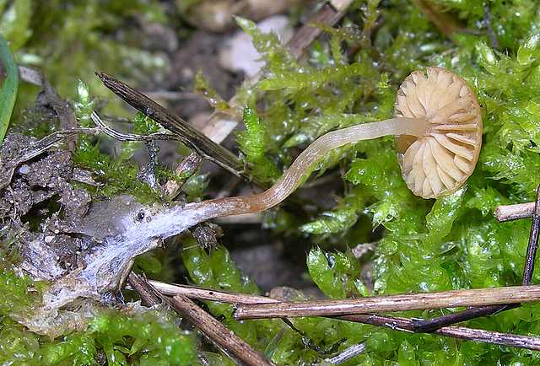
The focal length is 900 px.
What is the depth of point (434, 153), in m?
0.09
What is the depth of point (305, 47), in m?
0.11
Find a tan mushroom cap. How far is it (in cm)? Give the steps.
Pixel: (441, 135)
Edge pixels: (438, 67), (438, 196)
Size in pixels = 196 − 67 = 129 px
True size ≈ 1.3 cm
Depth = focal length × true size / size in pixels = 900 × 1.3 / 129 = 9.1 cm
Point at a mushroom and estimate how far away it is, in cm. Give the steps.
Pixel: (418, 152)
Edge pixels: (27, 324), (479, 111)
Size in pixels = √((479 − 27)² + (324 − 111)²) = 500 px
True size ≈ 4.9 cm
Depth = focal length × true size / size in pixels = 900 × 4.9 / 500 = 8.8 cm
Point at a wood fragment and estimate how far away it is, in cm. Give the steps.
Pixel: (176, 126)
Edge pixels: (97, 72), (249, 176)
Size in pixels = √((249 − 97)² + (176 − 72)²) = 184 px
True size ≈ 1.9 cm
Depth = focal length × true size / size in pixels = 900 × 1.9 / 184 = 9.3 cm
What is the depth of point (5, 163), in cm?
8.8
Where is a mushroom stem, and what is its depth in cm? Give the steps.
Pixel: (306, 166)
Edge pixels: (202, 218), (421, 119)
Size in pixels = √((421 − 202)² + (218 − 119)²) = 240 px
True size ≈ 2.4 cm
Depth = focal length × true size / size in pixels = 900 × 2.4 / 240 = 9.0 cm
